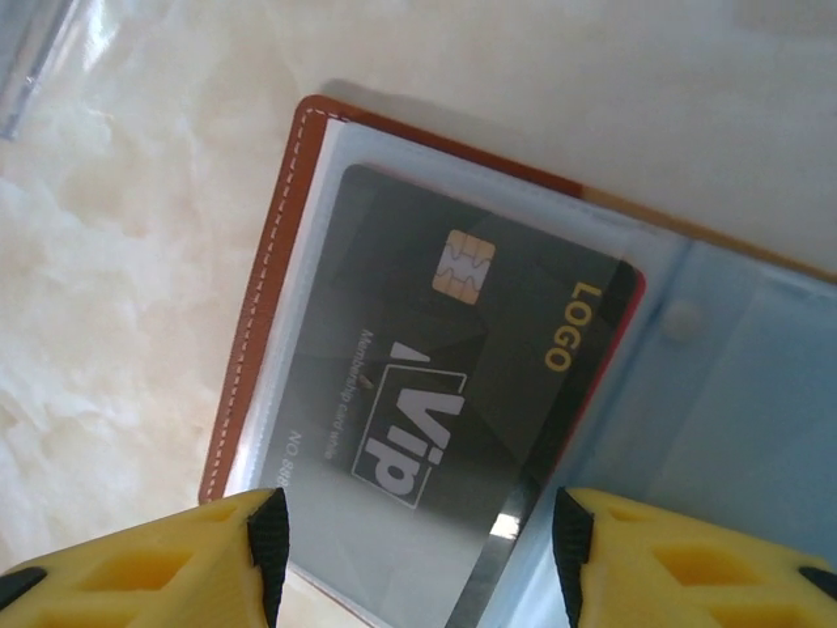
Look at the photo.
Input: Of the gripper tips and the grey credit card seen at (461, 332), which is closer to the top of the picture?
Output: the grey credit card seen at (461, 332)
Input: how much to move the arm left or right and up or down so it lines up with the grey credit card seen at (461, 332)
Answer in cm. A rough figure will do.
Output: right: 1 centimetre / up: 3 centimetres
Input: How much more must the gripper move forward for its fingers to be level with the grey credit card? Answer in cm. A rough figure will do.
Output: 1 centimetre
